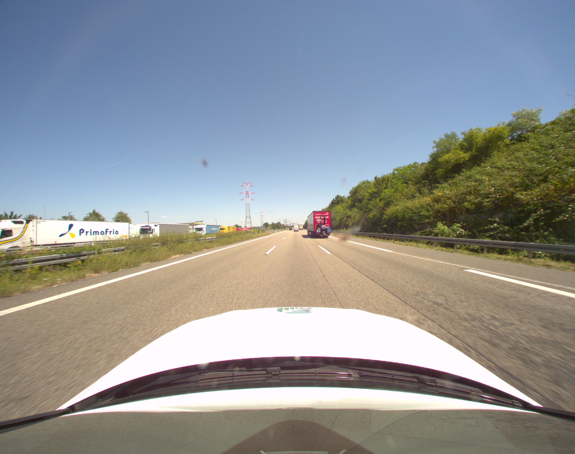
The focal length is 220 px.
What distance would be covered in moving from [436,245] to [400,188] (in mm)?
14700

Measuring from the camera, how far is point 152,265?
31.1ft

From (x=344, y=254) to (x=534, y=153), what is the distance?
50.8 feet

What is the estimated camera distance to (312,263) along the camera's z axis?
9133mm

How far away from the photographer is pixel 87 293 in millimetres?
5339

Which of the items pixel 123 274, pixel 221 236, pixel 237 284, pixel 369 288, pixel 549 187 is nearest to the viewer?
pixel 369 288

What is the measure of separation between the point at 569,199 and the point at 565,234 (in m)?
1.67

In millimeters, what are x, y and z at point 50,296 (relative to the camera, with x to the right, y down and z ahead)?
(-5722, 1657, 5109)

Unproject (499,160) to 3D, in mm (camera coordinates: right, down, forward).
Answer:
(16796, -5220, 17363)

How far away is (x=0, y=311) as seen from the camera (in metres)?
4.17

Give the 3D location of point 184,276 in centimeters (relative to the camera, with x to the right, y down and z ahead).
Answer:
(-351, 164, 709)

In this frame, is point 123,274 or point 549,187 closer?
point 123,274

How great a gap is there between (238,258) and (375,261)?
6558 mm

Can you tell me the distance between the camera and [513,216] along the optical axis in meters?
12.2

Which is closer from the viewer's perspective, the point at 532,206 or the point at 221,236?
the point at 532,206

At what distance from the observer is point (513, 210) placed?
39.9ft

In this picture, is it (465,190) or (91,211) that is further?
(91,211)

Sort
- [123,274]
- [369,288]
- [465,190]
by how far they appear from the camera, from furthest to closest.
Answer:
1. [465,190]
2. [123,274]
3. [369,288]

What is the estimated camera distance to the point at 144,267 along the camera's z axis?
9.01 meters

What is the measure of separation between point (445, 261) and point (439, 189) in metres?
14.0

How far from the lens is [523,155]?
14.8m

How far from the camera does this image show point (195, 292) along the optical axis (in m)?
5.24

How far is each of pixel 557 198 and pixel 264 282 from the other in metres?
14.6
